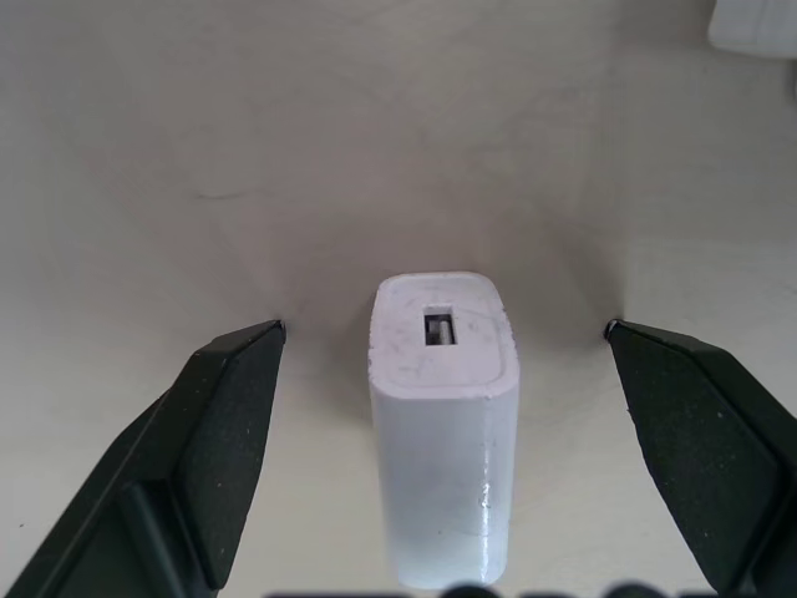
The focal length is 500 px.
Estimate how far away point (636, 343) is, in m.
0.087
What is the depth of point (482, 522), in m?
0.085
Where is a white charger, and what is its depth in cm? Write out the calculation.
Position in the image: (441, 461)
Edges: (375, 431), (516, 431)
Size in the image = 516 - 375 = 141 px
Physical size: about 2.3 cm
Depth = focal length * physical size / size in the image = 500 * 2.3 / 141 = 8.2 cm
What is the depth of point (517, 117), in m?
0.084
